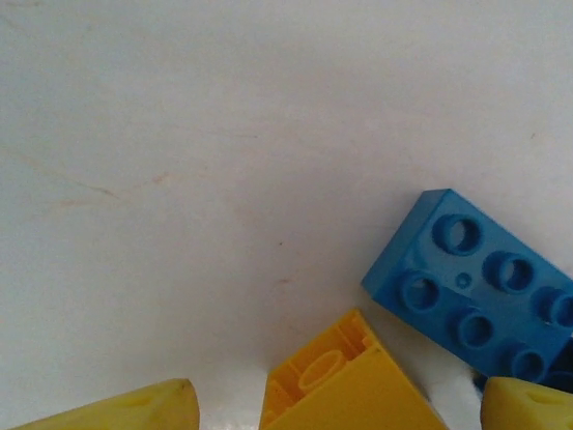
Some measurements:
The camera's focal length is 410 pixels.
> To bring the square yellow brick at (x=346, y=422) to the blue brick at (x=454, y=275), is the motion to the right or to the left in the image?
right
> From the square yellow brick at (x=346, y=422), is the blue brick at (x=454, y=275) down or up in the frame?
up
